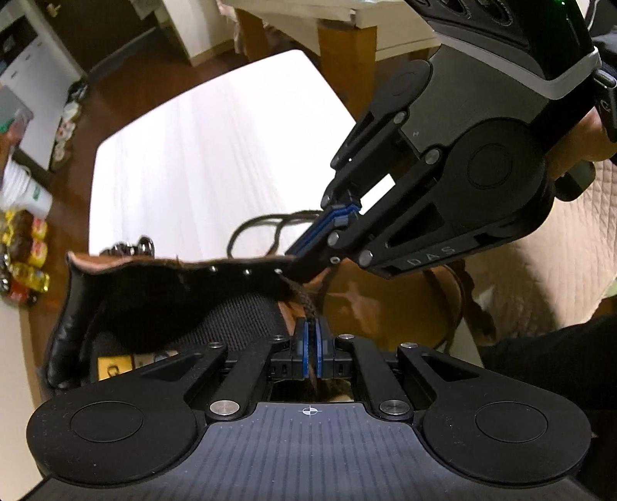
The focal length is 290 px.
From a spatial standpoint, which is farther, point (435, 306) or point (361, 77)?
point (361, 77)

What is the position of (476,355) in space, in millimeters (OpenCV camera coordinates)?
(143, 89, 205)

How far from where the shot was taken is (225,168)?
0.990ft

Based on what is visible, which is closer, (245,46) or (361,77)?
(361,77)

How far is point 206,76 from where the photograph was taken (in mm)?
1375

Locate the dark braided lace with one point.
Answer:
[304,304]

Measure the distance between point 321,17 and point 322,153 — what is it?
295mm

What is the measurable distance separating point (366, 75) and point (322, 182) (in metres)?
0.337

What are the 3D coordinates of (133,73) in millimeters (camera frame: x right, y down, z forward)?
(-1355, -1377, 1606)

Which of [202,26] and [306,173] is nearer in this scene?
[306,173]

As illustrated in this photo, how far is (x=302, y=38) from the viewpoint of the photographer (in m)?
0.475

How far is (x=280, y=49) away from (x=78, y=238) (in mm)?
1322

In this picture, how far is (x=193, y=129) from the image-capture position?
0.335m

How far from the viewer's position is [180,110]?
1.170 ft

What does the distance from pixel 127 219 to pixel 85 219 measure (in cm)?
126.2

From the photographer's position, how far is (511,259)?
48.0 centimetres

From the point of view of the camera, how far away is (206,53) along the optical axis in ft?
4.598

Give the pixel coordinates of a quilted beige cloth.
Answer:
(558, 251)

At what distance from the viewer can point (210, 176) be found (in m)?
0.301
